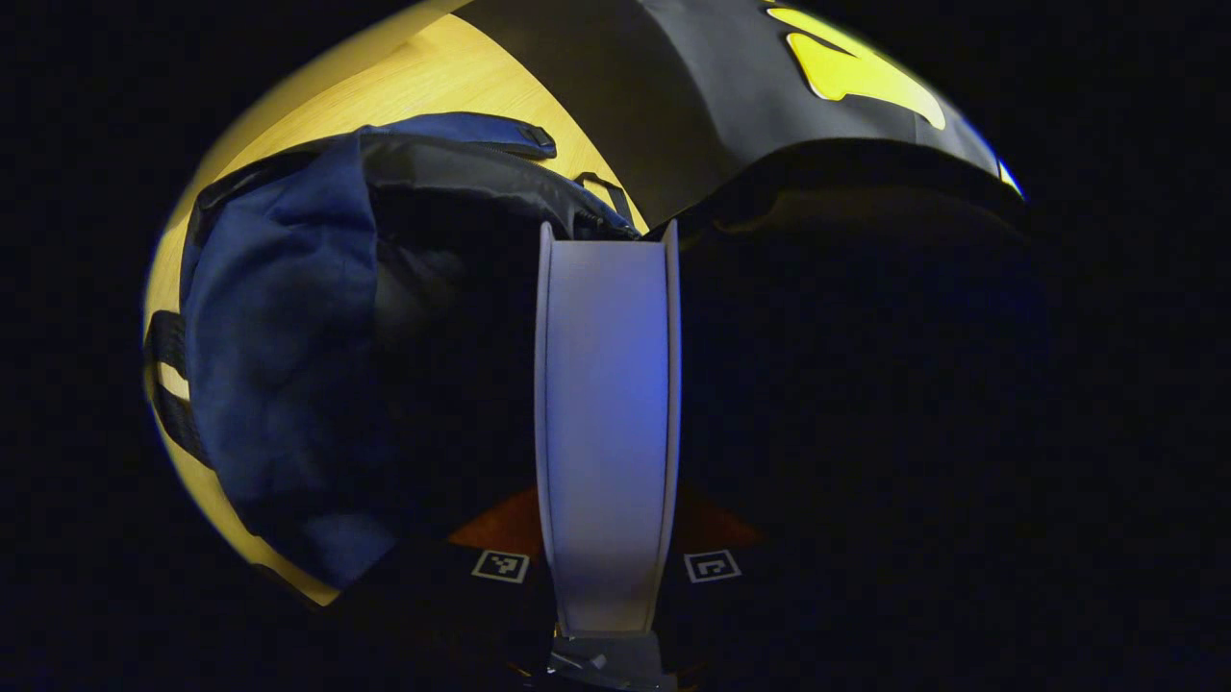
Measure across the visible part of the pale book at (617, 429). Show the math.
Real span ≈ 4.0 cm
Opposite edges: (537, 429), (677, 429)
Span in pixels = 677 − 537 = 140 px
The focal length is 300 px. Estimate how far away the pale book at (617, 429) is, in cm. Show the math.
Depth = focal length × real span ÷ span in pixels = 300 × 4.0 ÷ 140 = 8.6 cm
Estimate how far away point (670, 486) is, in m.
0.080
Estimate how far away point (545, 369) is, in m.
0.084
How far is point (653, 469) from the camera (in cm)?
8.2
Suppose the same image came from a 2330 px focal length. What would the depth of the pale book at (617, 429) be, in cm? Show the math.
Depth = focal length × real span ÷ span in pixels = 2330 × 4.0 ÷ 140 = 66.6 cm
